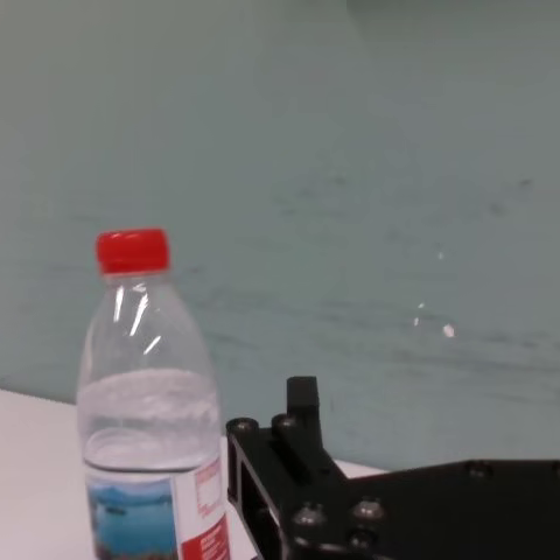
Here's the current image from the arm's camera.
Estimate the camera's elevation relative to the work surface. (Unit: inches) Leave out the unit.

10

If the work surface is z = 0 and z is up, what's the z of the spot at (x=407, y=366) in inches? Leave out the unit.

3

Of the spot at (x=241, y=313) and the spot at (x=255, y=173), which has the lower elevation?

spot at (x=241, y=313)

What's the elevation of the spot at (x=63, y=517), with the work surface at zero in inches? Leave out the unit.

0

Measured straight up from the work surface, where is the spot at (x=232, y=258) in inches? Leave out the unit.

6

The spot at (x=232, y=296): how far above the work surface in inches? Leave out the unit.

5

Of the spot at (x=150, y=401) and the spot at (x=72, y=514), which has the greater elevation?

spot at (x=150, y=401)

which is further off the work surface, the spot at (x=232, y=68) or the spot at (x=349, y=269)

spot at (x=232, y=68)

